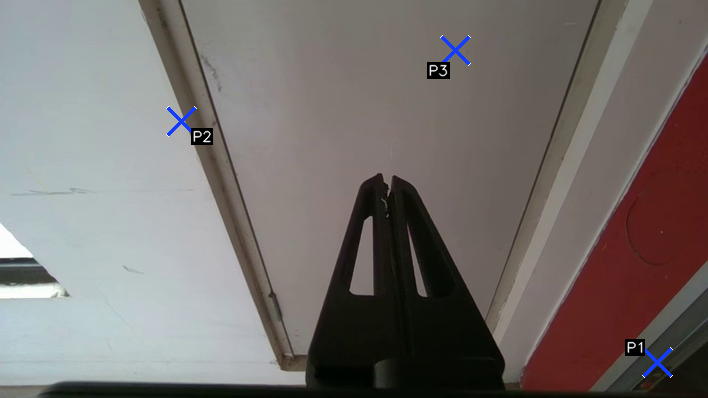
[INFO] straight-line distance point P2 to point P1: 79.6 centimeters
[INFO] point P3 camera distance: 45.9 centimeters
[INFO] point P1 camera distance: 54.3 centimeters
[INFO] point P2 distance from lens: 49.7 centimeters
